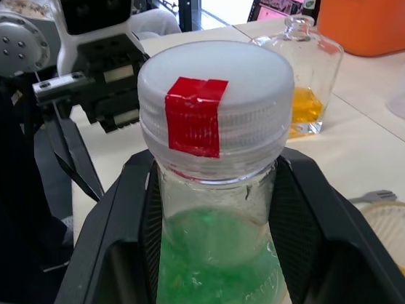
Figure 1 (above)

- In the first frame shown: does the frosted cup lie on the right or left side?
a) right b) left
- a) right
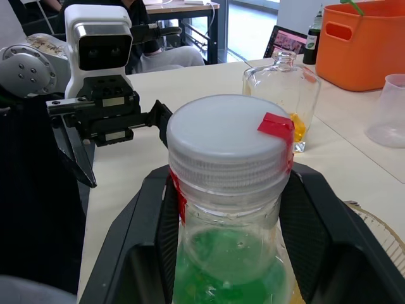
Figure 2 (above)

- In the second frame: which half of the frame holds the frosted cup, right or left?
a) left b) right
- b) right
